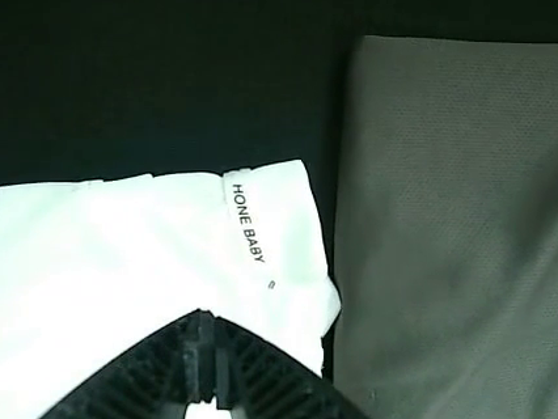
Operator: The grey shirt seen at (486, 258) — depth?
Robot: 194 mm
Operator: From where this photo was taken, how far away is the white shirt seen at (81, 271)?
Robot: 206 mm
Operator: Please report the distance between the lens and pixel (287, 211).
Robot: 210 mm
